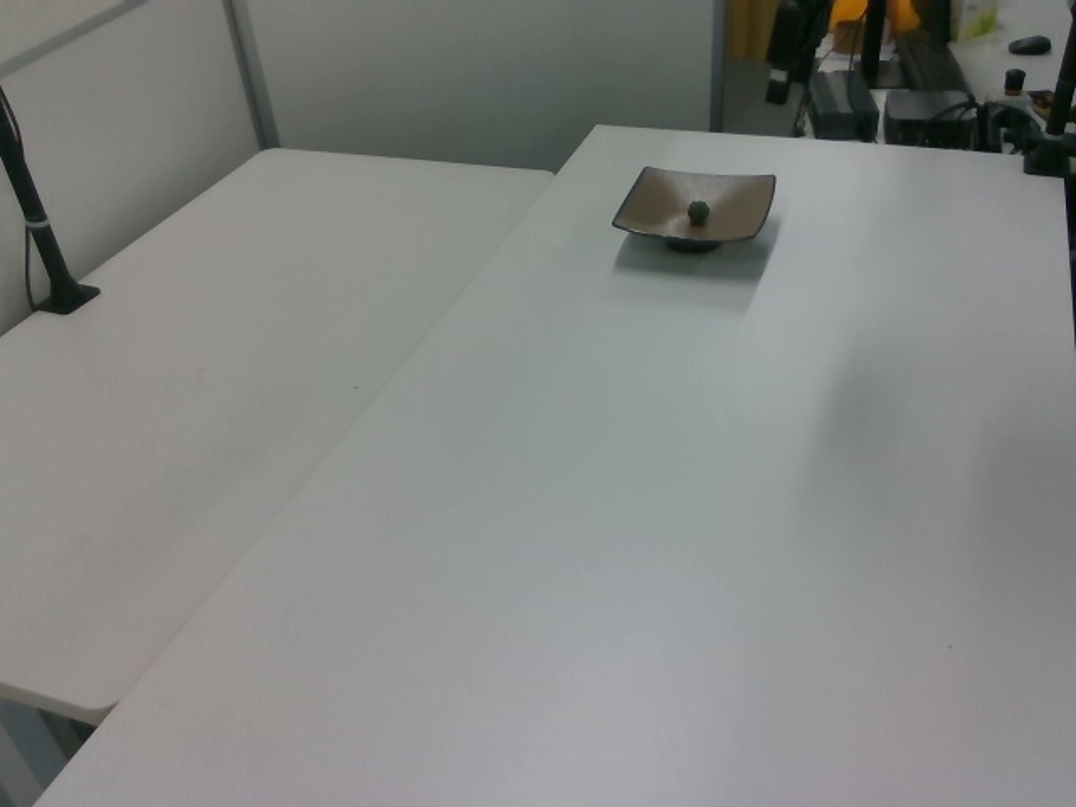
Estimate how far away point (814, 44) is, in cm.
112.3
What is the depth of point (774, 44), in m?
1.030
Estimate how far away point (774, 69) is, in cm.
105.7
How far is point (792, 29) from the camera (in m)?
1.016
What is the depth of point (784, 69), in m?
1.050
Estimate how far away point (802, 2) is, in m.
1.032
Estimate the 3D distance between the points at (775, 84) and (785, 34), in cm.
5.7
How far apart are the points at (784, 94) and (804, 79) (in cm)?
9.3
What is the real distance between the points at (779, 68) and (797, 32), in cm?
4.3
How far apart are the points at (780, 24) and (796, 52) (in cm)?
4.0
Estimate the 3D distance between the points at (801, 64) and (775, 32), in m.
0.128
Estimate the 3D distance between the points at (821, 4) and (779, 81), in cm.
9.6
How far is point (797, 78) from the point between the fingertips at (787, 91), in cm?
4.4
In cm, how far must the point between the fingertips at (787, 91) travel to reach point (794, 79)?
4.4
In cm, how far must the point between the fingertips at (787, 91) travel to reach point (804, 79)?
4.4
